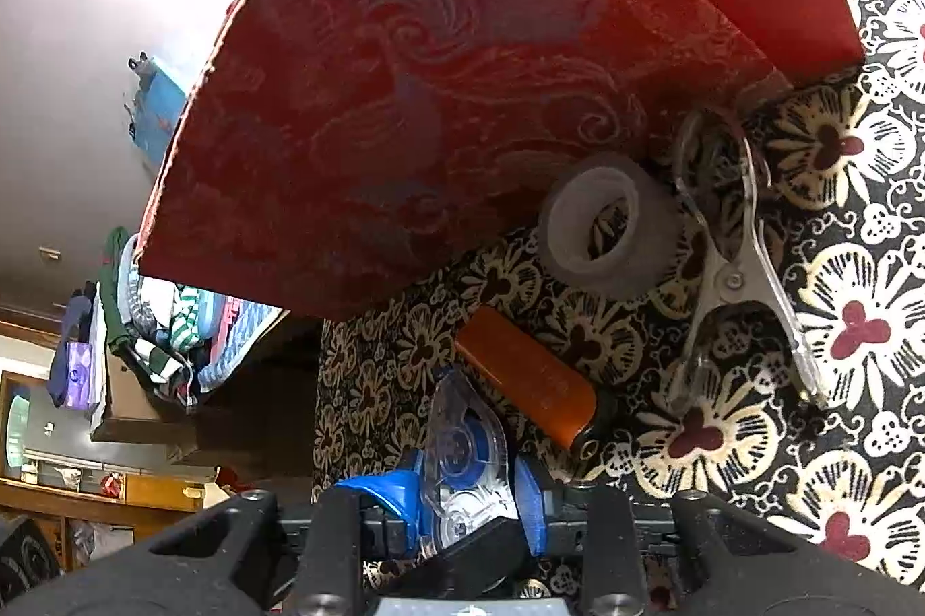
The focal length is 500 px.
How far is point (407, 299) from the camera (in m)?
0.237
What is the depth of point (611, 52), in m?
0.104
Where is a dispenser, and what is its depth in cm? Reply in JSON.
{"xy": [466, 472], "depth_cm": 16.7}
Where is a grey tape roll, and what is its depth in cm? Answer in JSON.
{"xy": [604, 230], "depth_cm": 15.0}
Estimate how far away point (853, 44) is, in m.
0.086
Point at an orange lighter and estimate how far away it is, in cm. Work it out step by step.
Pixel: (530, 375)
Opposite edges: (516, 406), (553, 355)
Apparent size = sqrt((553 - 516)^2 + (406 - 355)^2) = 63 px
Real size ≈ 2.0 cm
Depth = focal length * real size / apparent size = 500 * 2.0 / 63 = 15.9 cm
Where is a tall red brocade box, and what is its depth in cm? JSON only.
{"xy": [442, 102], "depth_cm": 12.2}
